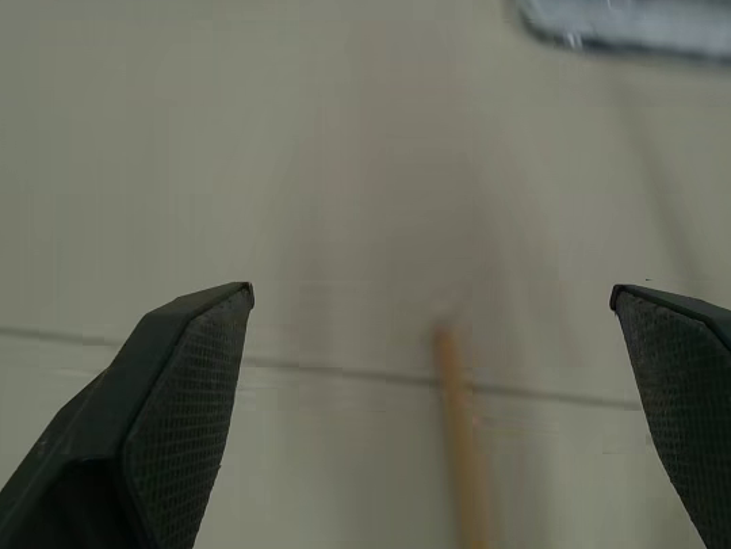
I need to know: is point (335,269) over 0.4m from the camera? Nope
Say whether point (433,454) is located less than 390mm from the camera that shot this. Yep
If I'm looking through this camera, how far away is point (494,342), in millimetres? 211mm
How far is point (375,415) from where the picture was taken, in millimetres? 193mm
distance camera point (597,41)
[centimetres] 28cm
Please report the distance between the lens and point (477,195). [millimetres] 243mm
